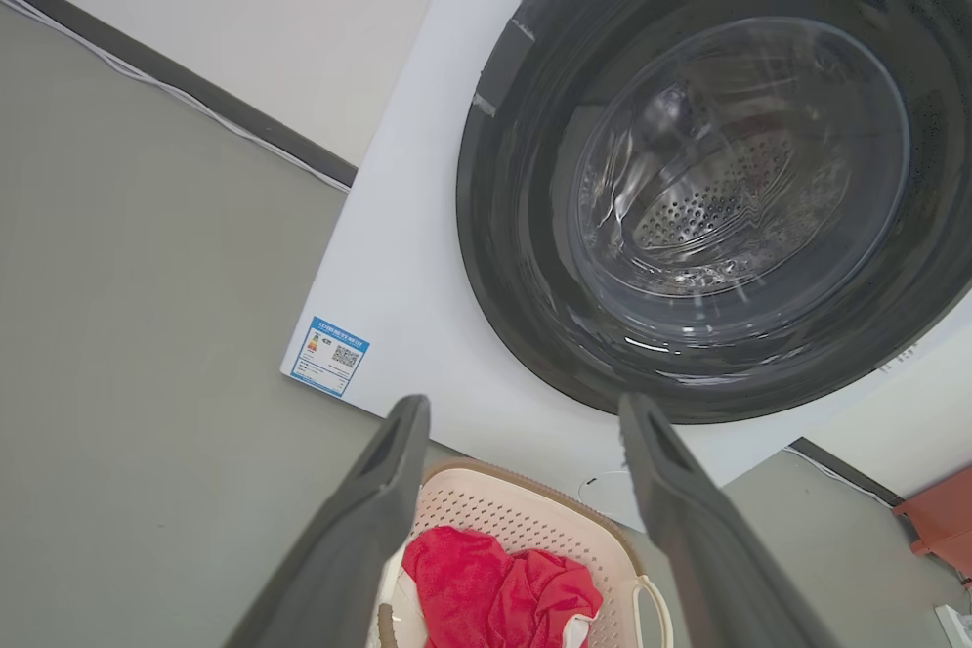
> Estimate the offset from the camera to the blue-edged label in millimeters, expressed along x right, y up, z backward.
[-236, -20, -571]
